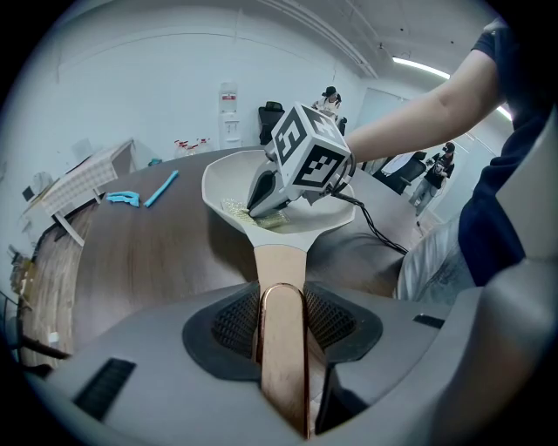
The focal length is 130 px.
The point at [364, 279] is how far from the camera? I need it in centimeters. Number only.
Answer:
21
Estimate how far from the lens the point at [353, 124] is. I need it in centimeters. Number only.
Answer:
392
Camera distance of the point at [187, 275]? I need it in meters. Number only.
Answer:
0.18
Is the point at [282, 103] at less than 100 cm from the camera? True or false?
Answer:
false
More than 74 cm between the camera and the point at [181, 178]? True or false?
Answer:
false
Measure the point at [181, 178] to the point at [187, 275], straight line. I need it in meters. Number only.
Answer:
0.34
